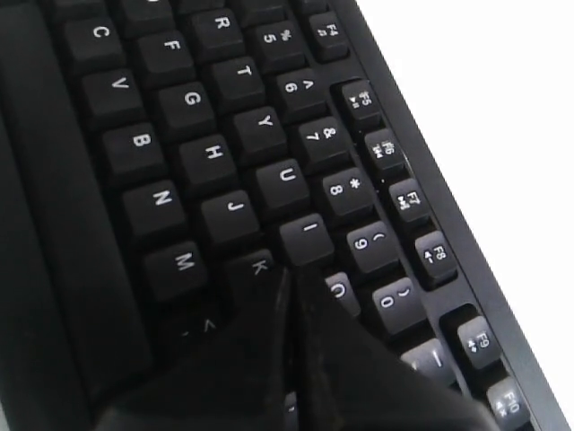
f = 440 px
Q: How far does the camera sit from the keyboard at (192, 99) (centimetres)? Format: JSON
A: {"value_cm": 13.9}
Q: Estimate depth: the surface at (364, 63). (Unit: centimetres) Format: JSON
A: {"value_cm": 16.2}
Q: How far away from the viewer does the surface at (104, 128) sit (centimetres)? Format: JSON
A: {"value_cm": 13.2}
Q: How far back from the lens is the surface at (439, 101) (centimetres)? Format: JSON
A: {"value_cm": 19.5}
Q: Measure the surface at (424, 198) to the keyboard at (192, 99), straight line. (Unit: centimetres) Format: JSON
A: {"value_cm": 8.2}
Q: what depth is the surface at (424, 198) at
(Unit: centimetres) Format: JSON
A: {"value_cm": 14.8}
